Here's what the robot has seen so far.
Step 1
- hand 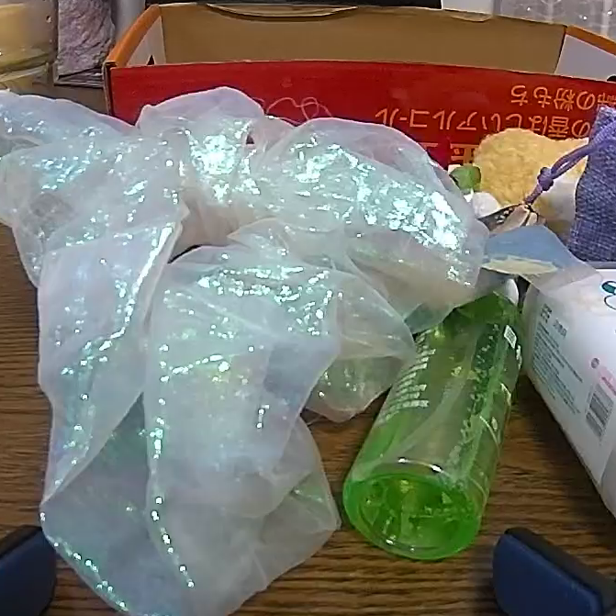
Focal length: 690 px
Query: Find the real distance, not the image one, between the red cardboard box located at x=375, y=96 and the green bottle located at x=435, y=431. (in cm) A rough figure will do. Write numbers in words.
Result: nineteen centimetres
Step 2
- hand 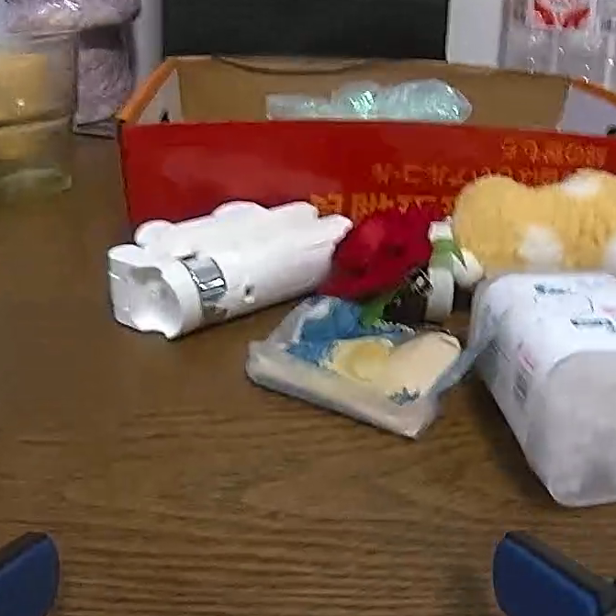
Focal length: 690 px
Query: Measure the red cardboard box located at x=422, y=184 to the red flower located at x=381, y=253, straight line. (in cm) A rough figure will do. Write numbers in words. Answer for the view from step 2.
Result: eight centimetres
